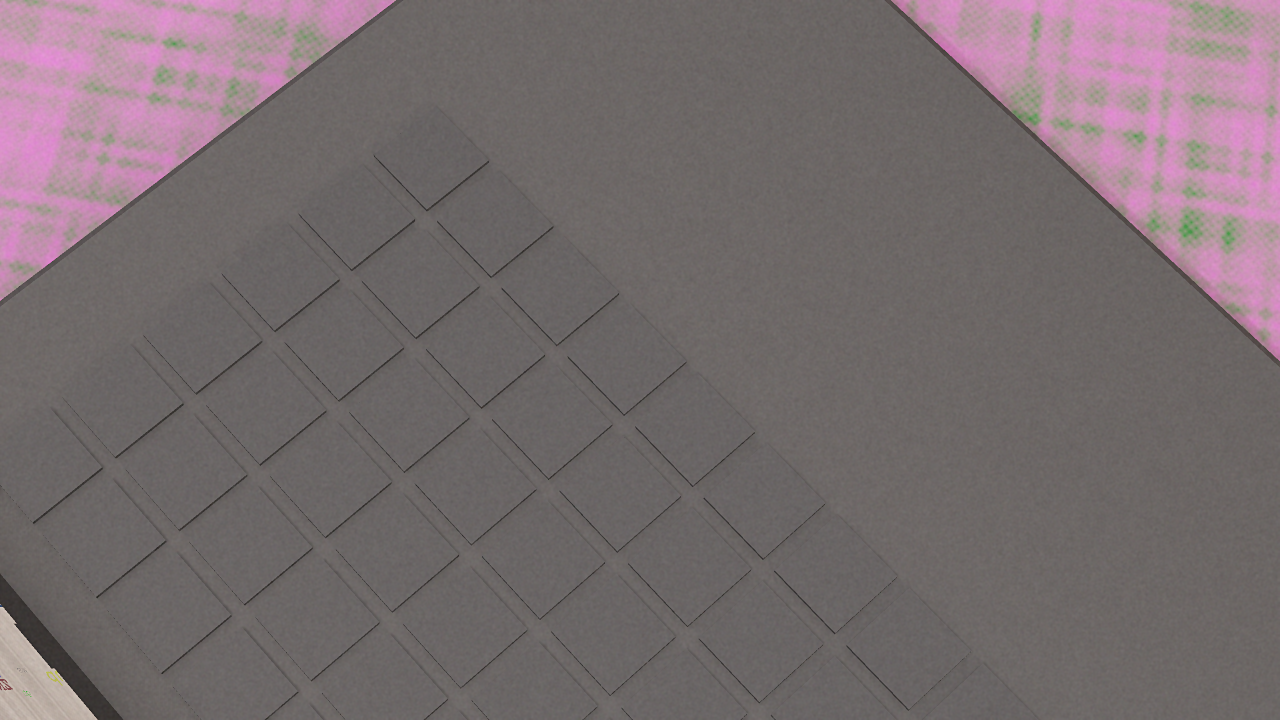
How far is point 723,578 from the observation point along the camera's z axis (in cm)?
42.5

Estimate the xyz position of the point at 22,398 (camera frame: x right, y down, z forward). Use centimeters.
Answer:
(-11.6, 0.7, 43.6)

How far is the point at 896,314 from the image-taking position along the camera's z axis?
44.6 cm

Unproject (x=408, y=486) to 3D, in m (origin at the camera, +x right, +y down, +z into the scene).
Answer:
(-0.043, 0.024, 0.431)

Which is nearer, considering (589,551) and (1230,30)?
(589,551)

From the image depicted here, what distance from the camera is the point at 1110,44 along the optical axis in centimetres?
48.3

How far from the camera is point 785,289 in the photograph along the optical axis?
448 mm

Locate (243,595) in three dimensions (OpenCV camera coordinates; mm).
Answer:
(-72, 43, 422)

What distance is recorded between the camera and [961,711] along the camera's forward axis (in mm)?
417

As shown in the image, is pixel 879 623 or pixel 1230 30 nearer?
pixel 879 623

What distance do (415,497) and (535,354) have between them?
0.036 metres

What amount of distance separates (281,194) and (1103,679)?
181 millimetres

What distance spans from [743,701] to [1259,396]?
11.6cm

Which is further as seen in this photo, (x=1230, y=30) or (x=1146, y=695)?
(x=1230, y=30)

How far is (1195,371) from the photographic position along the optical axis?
1.454ft

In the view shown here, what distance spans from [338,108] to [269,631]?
0.107 metres

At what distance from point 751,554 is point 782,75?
0.329 ft

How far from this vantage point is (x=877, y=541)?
0.429m

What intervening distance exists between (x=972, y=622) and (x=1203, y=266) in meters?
0.094

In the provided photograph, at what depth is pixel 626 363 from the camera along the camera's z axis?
44.0cm

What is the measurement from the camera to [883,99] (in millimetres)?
463
